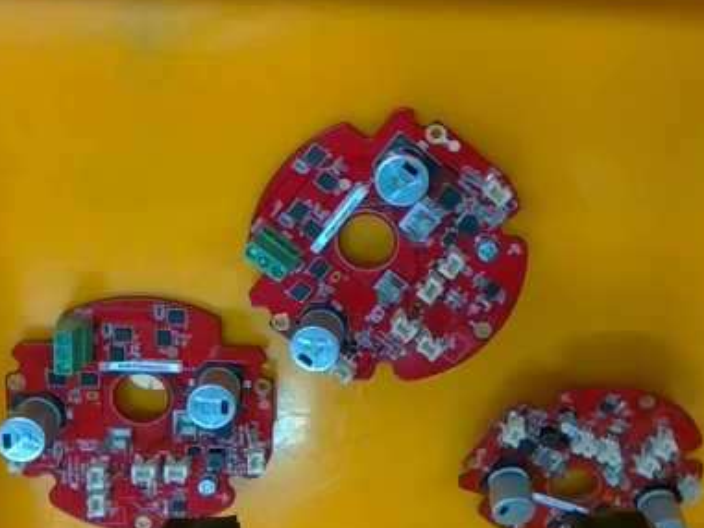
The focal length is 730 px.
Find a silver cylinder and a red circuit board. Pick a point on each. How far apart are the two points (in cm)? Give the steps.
Silver cylinder: pixel (510, 497), depth ~ 27.0 cm
Red circuit board: pixel (614, 447), depth ~ 27.2 cm
Difference across the image ~ 4.3 cm
Depth difference = 27.2 - 27.0 = 0.2 cm
Distance = sqrt(difference across the image**2 + depth difference**2) = sqrt(4.3**2 + 0.2**2) = 4.3 cm
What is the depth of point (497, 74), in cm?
23.3
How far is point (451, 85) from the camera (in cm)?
23.3
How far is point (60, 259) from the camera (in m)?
0.243
